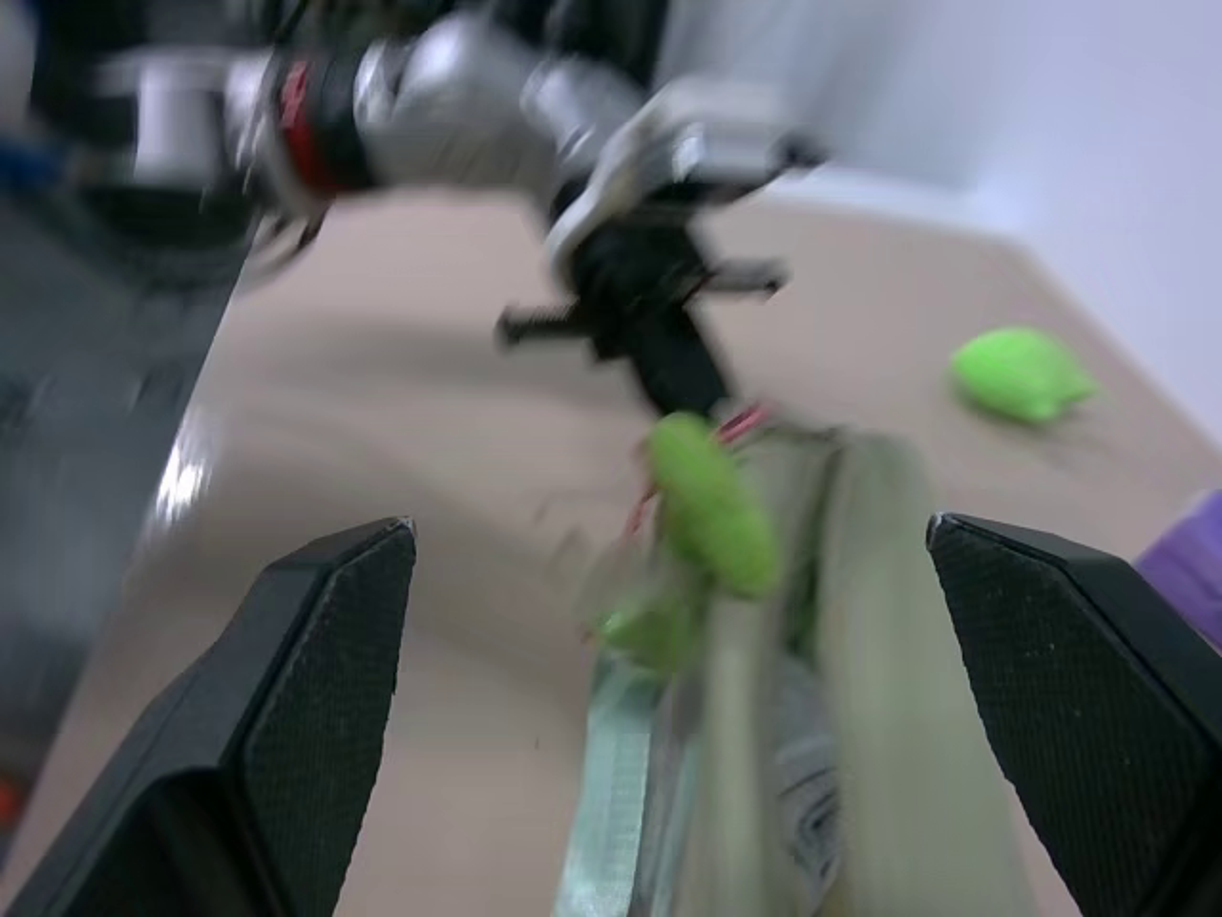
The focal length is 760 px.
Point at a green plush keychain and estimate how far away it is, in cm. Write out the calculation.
Location: (1020, 373)
Edge pixels: (987, 333), (1054, 419)
Size in the image = √((1054 − 987)² + (419 − 333)²) = 109 px
Physical size ≈ 7.9 cm
Depth = focal length × physical size / size in the image = 760 × 7.9 / 109 = 55.1 cm
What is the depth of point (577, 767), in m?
0.307
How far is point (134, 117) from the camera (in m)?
0.306
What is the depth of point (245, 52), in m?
0.334
